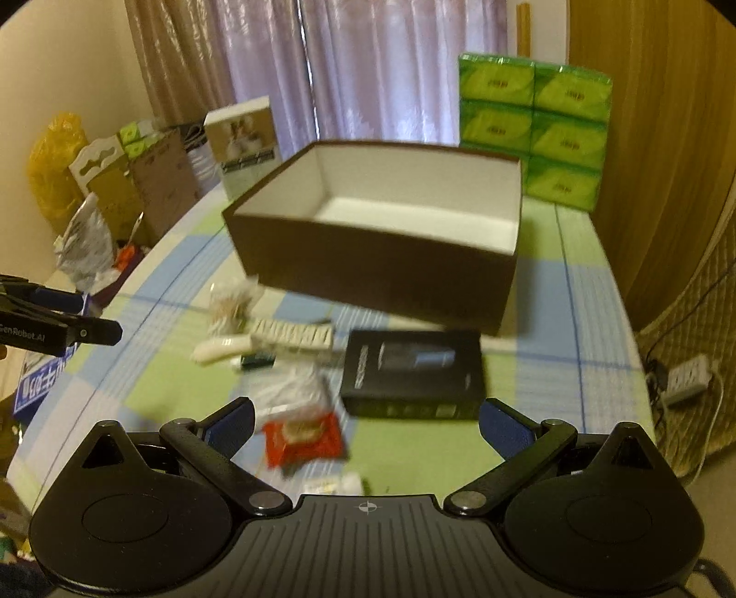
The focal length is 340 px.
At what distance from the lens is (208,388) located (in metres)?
0.357

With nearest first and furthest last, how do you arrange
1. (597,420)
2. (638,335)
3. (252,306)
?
(597,420), (252,306), (638,335)

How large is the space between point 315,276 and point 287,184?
7.58 inches

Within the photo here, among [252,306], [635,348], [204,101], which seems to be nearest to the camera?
[635,348]

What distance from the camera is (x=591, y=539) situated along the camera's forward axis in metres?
0.040

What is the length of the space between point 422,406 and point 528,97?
50.2 centimetres

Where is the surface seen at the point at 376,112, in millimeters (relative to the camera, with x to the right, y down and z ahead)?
(45, -915, 1329)

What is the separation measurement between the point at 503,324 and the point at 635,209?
549mm

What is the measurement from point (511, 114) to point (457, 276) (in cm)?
36.6

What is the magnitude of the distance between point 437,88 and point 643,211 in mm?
980

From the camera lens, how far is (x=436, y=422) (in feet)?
1.000

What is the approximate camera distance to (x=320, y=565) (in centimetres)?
4.2

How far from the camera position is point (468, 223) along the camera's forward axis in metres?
0.503

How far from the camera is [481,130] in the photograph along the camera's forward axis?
507mm

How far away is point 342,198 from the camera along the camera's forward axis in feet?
1.935

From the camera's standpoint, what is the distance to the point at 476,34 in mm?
925

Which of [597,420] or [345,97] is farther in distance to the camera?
[345,97]

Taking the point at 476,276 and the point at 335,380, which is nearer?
the point at 476,276

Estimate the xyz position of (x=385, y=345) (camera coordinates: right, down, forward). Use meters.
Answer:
(0.017, 0.025, 0.320)

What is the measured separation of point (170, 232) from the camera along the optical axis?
0.606 meters

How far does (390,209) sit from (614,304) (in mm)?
377

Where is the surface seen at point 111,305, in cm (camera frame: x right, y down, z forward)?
(-44.6, -2.3, 48.1)

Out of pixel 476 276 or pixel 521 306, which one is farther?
pixel 521 306
